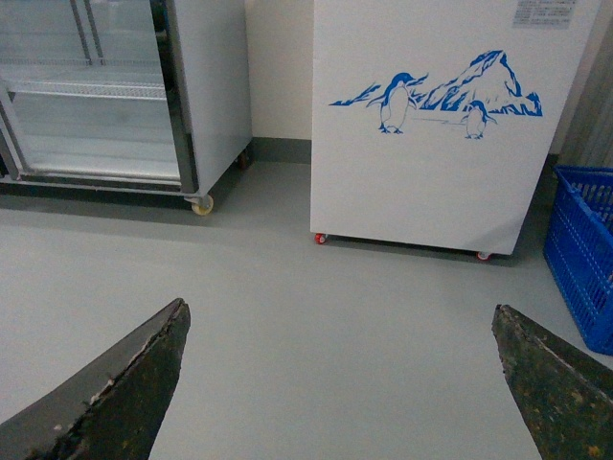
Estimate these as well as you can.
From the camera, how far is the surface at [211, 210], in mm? Roughly 1149 millimeters.
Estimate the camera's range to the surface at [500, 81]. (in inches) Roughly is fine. Roughly 28 inches.
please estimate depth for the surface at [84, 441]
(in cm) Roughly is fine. Roughly 6 centimeters.
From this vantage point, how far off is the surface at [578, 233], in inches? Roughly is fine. Roughly 31 inches.
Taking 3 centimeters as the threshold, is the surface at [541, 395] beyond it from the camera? Yes.
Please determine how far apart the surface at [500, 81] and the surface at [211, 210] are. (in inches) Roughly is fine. Roughly 32 inches.
